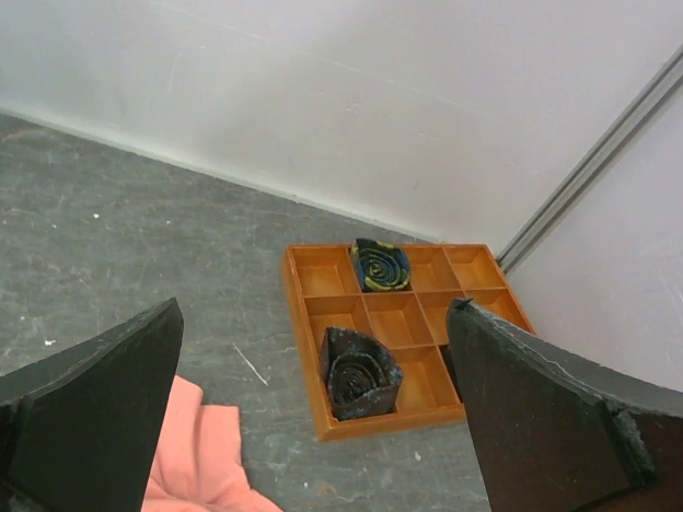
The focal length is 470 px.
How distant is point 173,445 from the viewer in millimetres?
483

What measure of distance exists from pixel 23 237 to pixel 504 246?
753 millimetres

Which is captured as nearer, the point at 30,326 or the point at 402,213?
the point at 30,326

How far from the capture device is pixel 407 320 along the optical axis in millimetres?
674

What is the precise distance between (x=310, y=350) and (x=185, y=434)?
166mm

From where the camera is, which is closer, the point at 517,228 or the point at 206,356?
the point at 206,356

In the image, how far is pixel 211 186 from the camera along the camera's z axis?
2.471ft

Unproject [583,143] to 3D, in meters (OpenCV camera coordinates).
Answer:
(0.351, -0.163, 0.702)

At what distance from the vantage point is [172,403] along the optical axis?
50.7 cm

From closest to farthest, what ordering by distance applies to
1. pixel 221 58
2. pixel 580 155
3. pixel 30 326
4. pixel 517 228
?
pixel 30 326 < pixel 221 58 < pixel 580 155 < pixel 517 228

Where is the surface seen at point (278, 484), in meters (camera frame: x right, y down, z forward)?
(-0.068, 0.245, 0.502)

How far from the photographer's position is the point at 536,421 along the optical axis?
0.091m

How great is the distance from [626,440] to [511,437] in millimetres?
39

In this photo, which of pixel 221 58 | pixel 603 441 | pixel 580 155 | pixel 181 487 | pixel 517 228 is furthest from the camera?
pixel 517 228

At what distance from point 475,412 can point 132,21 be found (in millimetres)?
699

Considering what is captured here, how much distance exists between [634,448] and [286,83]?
0.681 m

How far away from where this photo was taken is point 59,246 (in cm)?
60.0

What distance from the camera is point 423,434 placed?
1.942ft

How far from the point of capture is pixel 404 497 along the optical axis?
1.755 ft

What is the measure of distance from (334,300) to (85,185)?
15.91 inches

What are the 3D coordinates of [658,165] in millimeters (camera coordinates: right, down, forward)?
(390, -111, 599)

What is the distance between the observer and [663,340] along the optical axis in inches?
20.46
